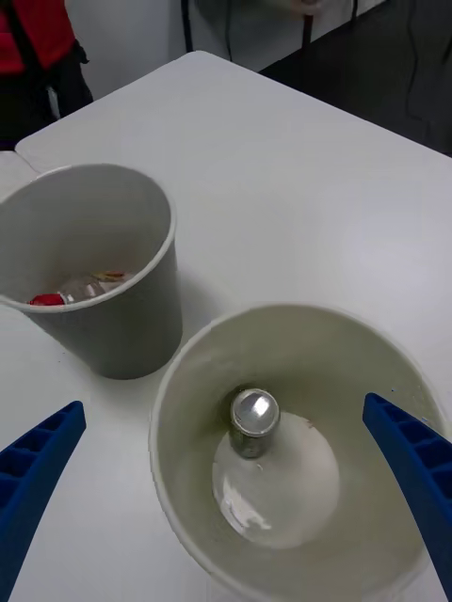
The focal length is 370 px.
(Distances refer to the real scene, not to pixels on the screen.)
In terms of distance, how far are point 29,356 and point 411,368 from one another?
509 millimetres

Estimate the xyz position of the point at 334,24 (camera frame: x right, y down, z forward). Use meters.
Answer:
(0.891, -2.210, 2.890)

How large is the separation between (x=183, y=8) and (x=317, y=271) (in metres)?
2.048

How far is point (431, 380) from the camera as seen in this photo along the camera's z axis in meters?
0.498

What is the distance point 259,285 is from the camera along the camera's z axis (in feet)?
1.962

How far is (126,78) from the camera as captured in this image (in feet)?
6.554

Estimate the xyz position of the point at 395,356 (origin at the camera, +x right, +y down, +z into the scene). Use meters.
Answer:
(0.134, 0.040, 0.285)

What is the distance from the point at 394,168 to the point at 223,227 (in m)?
0.378

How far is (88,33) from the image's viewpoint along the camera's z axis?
1747 mm

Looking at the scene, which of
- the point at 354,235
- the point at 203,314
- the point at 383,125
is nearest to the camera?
the point at 203,314

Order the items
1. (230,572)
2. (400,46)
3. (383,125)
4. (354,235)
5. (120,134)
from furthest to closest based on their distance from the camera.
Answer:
(400,46) > (383,125) > (120,134) > (354,235) > (230,572)

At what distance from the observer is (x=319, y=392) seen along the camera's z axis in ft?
1.333

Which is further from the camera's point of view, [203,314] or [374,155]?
[374,155]

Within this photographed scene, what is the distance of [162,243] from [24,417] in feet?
0.990

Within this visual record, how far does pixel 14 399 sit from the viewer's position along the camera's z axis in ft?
1.678

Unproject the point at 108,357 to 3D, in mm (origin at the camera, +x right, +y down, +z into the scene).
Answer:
(-135, 65, 442)

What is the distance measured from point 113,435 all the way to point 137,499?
8.6 cm

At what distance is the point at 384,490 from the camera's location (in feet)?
1.057

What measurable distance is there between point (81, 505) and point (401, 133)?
2479mm

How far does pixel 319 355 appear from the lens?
349 millimetres

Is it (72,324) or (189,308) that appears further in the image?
(189,308)

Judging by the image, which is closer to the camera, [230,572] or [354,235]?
[230,572]

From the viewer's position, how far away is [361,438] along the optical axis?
38.6 centimetres
